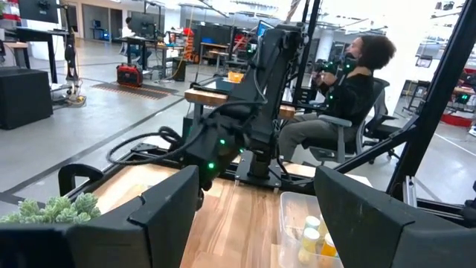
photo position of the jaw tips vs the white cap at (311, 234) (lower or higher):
higher
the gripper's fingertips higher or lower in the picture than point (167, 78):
lower
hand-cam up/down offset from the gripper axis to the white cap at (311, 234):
down by 25 centimetres
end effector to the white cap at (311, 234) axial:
24 centimetres
